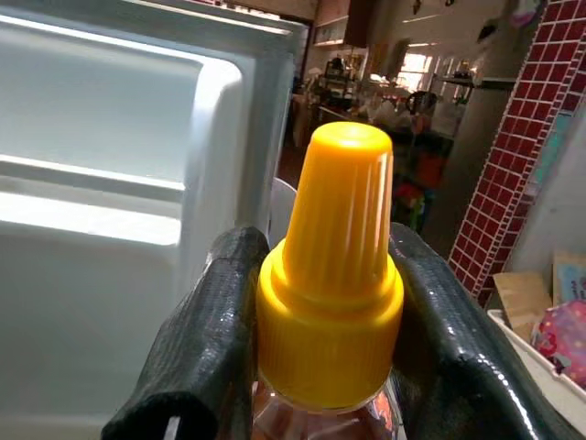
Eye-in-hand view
In this image, is the yellow cap @ [335, 267] over 0.1 metres away from the camera?
[A] No
[B] Yes
-> A
How far does point [18, 110] lie from the point of view of this shot?
[A] 0.202 metres
[B] 0.125 metres
[C] 0.329 metres
-> C
How distant is the yellow cap @ [335, 267] from point [562, 376]?
[A] 2.288 metres
[B] 1.100 metres
-> B
Depth of point [478, 263] from the viewer?
[A] 1.878 metres
[B] 1.130 metres
-> B
For this image, determine the depth of point [492, 149].
[A] 4.706 metres
[B] 1.835 metres
[C] 1.146 metres
[D] 2.939 metres
-> C
